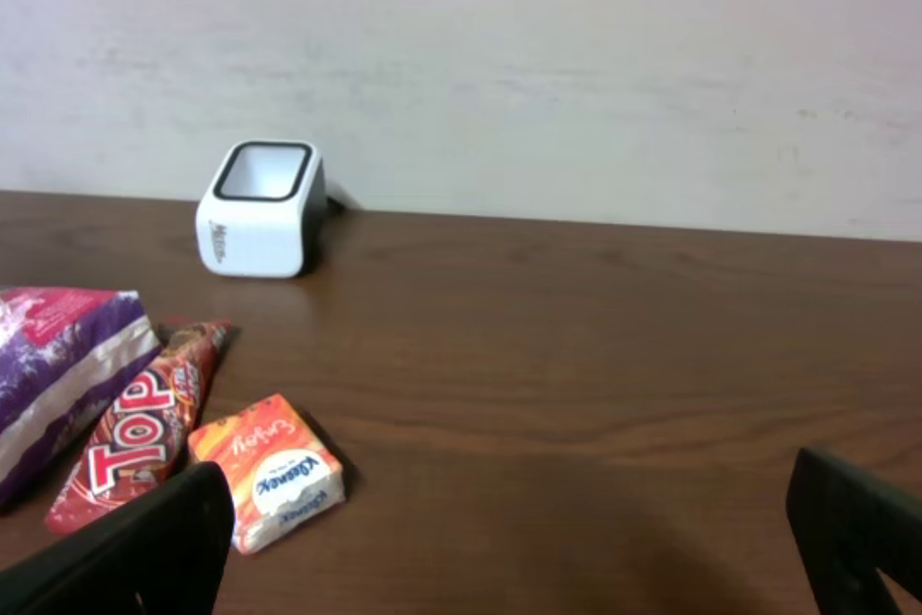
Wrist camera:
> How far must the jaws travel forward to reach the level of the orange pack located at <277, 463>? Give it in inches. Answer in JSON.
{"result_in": 5.4}
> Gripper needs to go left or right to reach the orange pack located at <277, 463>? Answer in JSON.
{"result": "left"}
